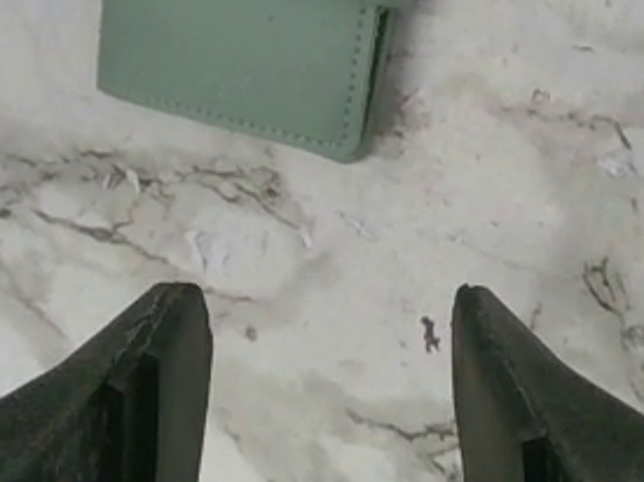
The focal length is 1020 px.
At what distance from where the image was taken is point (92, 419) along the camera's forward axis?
0.315 feet

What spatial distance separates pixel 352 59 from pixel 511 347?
13.1cm

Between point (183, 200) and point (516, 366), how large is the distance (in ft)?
0.610

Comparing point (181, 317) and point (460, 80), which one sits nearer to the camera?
point (181, 317)

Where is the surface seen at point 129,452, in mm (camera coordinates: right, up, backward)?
(-19, -21, -104)

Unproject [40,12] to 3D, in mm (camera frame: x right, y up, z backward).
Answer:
(-79, 64, -285)

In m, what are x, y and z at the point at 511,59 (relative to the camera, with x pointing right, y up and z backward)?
(0.043, 0.041, -0.228)

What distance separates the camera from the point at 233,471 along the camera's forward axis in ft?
0.992

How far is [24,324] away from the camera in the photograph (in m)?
0.324

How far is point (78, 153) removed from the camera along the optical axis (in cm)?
29.4

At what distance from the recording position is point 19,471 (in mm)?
82

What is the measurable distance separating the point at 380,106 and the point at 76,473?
0.562 ft

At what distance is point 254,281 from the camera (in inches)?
10.99

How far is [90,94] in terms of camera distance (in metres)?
0.286

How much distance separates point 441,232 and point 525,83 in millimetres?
43

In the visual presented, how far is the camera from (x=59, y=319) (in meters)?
0.316

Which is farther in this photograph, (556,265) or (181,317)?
(556,265)

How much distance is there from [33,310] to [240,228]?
0.276ft

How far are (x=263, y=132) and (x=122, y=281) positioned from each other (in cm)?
7.8

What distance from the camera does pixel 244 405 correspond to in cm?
29.3
